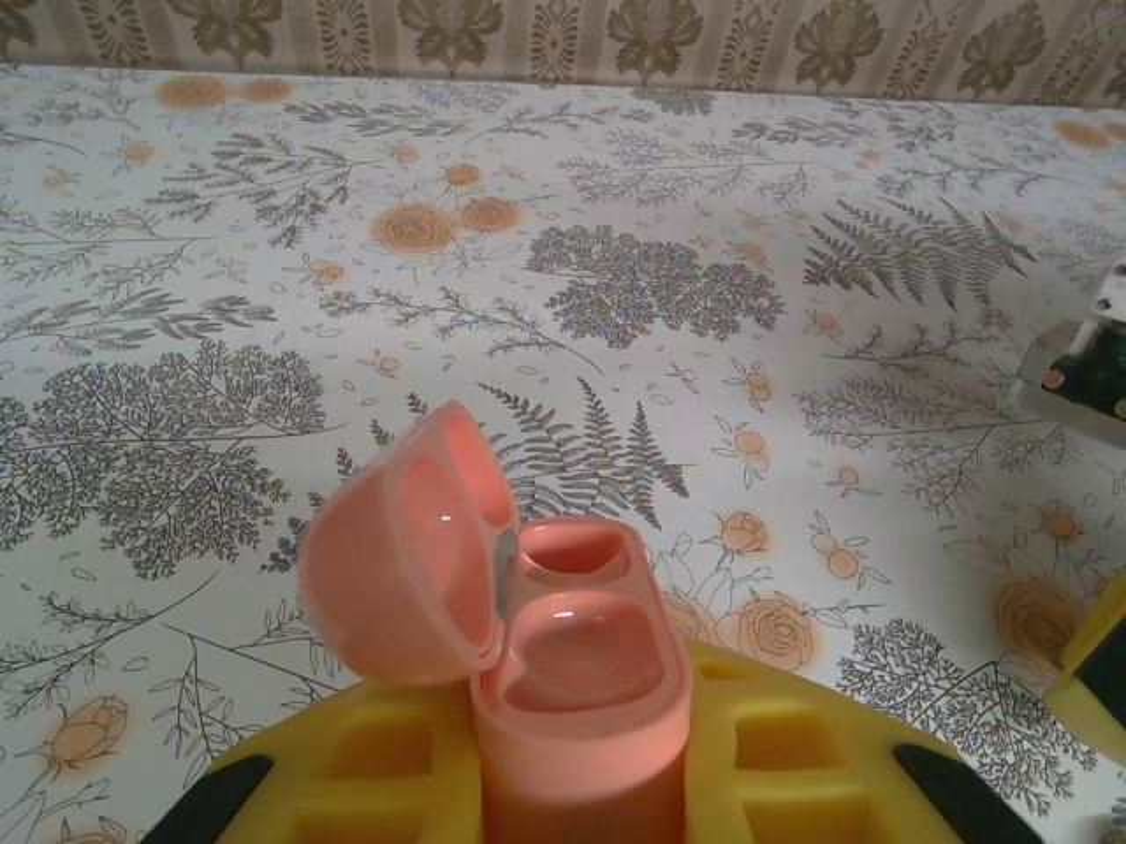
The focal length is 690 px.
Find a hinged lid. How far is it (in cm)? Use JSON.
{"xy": [409, 552], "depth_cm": 5.7}
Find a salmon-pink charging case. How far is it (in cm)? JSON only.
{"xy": [428, 584], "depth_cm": 5.8}
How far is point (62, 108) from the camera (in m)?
0.382
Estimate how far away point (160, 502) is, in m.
0.243
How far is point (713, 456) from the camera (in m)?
0.284
